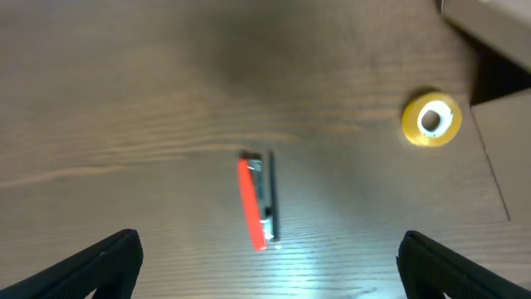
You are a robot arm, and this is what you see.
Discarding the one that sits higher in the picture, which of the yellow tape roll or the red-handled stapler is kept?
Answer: The red-handled stapler.
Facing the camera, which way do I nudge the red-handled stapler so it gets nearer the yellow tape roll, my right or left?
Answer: Left.
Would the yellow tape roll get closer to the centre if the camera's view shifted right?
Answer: Yes.
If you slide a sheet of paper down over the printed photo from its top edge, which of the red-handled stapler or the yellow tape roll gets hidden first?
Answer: The yellow tape roll.
